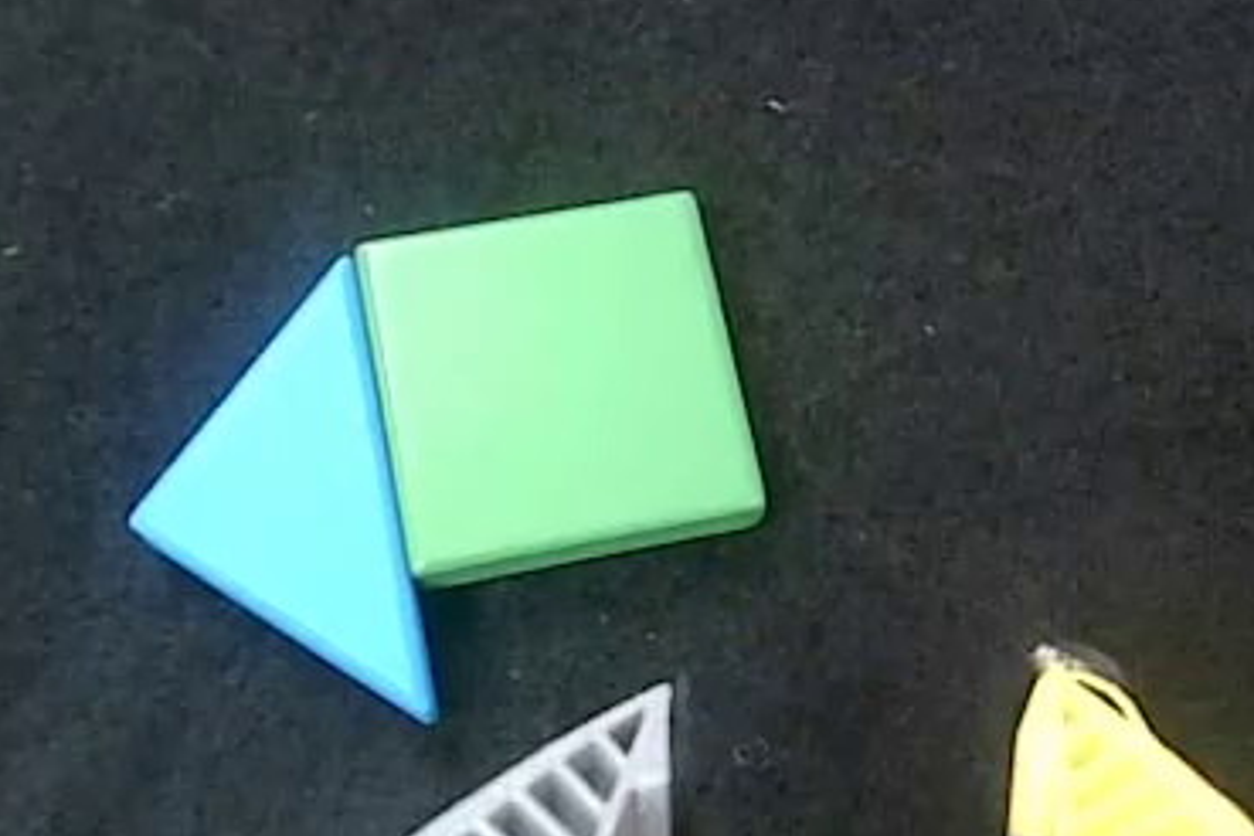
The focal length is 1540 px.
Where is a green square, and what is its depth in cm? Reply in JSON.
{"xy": [559, 382], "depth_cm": 15.3}
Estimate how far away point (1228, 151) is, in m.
0.18
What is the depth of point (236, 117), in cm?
16.5
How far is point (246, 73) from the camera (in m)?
0.17
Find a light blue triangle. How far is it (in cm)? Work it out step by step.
Location: (300, 521)
Edges: (142, 536), (393, 489)
Apparent size = √((393 − 142)² + (536 − 489)²) = 255 px
Real size ≈ 2.3 cm
Depth = focal length × real size ÷ apparent size = 1540 × 2.3 ÷ 255 = 13.9 cm
